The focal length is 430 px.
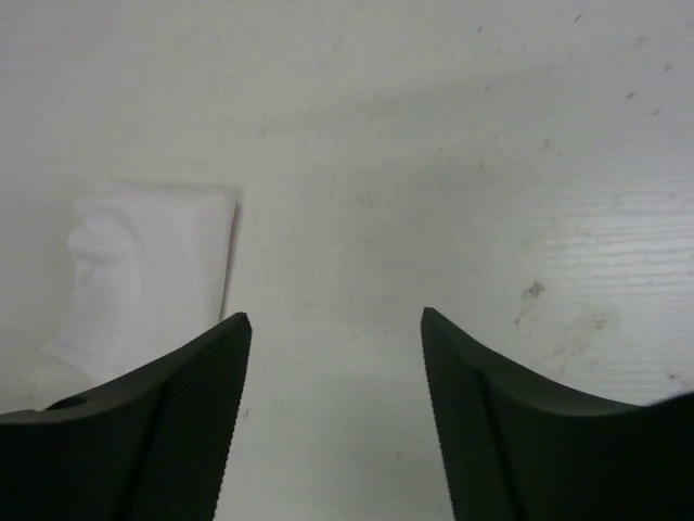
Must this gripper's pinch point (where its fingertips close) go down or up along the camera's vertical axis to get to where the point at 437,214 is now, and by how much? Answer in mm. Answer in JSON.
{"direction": "up", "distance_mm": 48}

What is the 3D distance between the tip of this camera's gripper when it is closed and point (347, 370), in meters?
0.118

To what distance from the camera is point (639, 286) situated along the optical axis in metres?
0.198

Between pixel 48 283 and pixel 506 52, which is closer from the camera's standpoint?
pixel 506 52

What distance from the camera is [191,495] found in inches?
3.74

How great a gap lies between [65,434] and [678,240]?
0.236 m

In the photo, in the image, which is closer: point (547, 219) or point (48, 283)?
point (547, 219)

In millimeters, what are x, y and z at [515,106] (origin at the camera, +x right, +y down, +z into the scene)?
(93, -88, 236)

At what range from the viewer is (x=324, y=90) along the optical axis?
0.298 meters

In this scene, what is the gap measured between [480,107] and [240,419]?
9.84 inches

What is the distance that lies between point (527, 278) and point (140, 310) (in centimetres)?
29.4

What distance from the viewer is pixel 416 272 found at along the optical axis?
24.8 centimetres

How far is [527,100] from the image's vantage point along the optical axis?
234 mm

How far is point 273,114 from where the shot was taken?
12.44 inches

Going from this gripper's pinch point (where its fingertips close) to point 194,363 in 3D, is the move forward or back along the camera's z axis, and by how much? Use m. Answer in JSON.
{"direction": "back", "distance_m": 0.049}

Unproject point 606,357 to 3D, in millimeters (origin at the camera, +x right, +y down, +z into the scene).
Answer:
(122, 44, 199)

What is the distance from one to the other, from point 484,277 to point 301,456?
0.509 feet

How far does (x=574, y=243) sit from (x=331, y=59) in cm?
20.4

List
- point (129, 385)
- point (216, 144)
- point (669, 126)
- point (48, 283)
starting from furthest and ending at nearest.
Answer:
point (48, 283) → point (216, 144) → point (669, 126) → point (129, 385)

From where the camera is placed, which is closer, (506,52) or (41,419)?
(41,419)

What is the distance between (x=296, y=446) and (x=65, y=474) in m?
0.227

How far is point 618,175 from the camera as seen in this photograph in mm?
208

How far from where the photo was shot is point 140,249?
0.350 metres

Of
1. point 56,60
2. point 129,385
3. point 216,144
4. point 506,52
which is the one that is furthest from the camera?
point 56,60

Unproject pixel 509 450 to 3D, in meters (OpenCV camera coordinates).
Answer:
(0.026, 0.030, 0.069)

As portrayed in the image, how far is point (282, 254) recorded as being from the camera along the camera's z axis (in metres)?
0.293

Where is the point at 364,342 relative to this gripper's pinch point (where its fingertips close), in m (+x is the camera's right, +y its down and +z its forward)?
(0.015, 0.027, 0.107)
